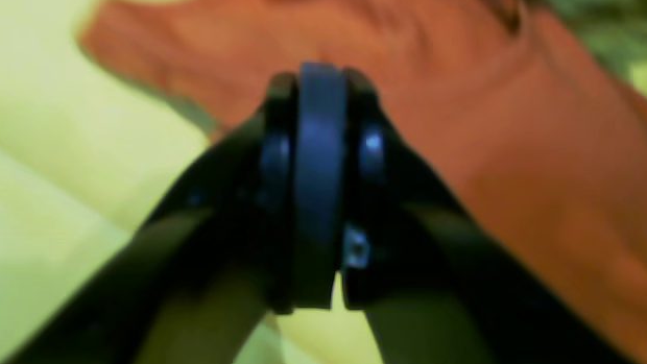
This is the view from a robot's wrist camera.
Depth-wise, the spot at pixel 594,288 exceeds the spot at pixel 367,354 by 3.2 cm.
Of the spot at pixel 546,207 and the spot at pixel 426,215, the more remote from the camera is the spot at pixel 546,207.
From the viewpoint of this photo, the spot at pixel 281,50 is 23.7 cm away.
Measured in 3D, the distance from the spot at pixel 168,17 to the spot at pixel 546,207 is 18.0 cm.
